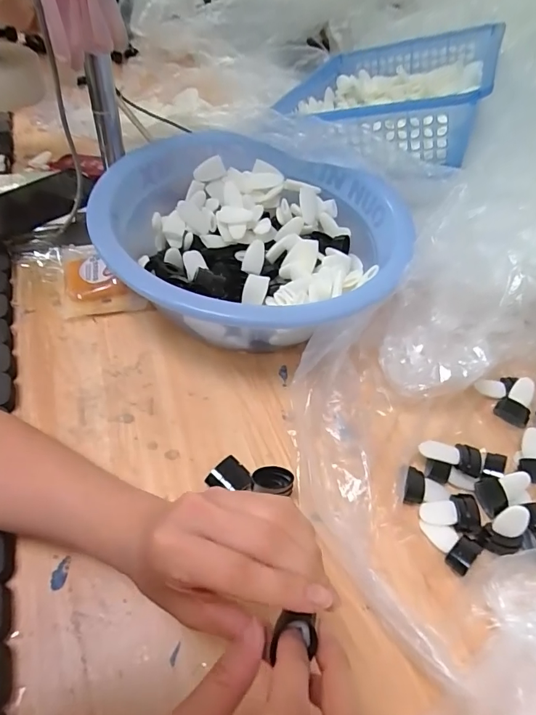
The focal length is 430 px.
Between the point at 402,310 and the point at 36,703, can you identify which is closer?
the point at 36,703

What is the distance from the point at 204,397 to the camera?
1.453ft

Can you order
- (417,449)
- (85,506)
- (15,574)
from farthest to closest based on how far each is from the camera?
(417,449) > (15,574) > (85,506)

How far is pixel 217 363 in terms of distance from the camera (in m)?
0.47

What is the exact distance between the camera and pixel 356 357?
44.7 centimetres

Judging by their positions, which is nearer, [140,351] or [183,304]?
[183,304]

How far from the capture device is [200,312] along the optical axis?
1.224 ft

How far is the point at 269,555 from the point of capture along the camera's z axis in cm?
20.7

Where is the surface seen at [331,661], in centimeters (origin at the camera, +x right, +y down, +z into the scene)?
(2.8, 13.5, 19.2)

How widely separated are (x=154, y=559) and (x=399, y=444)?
0.28 m

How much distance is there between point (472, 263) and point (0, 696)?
1.850 ft

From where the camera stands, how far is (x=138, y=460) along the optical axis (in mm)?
393

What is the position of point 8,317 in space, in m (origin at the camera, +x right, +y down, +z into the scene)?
(-0.288, -0.045, 0.478)

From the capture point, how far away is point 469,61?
84.2 centimetres

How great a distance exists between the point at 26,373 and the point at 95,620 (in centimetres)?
25.1

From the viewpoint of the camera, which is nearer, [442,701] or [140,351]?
[442,701]

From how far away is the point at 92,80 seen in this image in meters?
0.47

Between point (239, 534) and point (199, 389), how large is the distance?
246 millimetres

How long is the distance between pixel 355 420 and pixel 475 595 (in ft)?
0.56

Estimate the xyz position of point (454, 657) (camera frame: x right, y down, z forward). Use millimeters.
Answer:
(127, 205, 294)

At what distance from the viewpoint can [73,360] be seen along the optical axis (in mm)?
459

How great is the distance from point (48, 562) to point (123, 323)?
256 mm

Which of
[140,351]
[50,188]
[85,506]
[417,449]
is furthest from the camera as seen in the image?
[50,188]
